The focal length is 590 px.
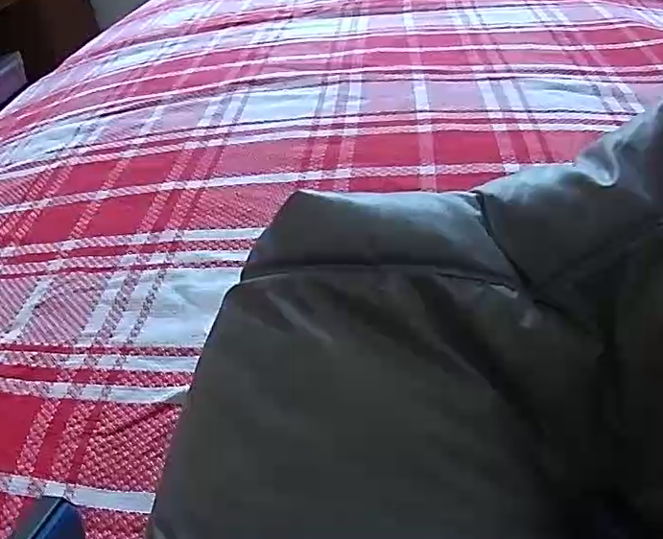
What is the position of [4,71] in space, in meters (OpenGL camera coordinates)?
(-1.027, 0.654, -1.599)

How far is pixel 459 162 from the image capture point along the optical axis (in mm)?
255

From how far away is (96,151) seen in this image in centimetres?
33.3

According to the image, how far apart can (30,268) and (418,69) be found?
0.25 metres

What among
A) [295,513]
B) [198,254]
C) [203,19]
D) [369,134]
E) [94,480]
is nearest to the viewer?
[295,513]

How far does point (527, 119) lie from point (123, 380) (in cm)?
22.3

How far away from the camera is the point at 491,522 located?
0.09 meters

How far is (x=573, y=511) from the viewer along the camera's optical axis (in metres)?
0.09

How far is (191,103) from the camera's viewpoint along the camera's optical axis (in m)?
0.36

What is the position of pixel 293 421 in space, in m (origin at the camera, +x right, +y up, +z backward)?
(-0.006, -0.022, -0.084)

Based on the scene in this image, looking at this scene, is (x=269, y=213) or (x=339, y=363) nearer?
(x=339, y=363)

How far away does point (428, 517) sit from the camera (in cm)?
8.3

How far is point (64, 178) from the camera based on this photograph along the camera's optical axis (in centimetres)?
31.4

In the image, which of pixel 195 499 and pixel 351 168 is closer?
pixel 195 499

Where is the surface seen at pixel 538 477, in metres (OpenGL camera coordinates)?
(0.034, -0.034, -0.089)

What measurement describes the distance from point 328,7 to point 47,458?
470 mm

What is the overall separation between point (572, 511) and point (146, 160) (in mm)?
281

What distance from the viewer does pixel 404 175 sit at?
0.25 metres

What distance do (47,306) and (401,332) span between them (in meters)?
0.19

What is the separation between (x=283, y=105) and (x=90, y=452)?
230 mm

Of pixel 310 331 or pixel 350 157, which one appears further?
pixel 350 157

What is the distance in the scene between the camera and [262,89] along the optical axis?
0.36 m

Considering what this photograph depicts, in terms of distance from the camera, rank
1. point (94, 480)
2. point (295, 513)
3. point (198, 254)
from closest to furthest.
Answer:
point (295, 513)
point (94, 480)
point (198, 254)
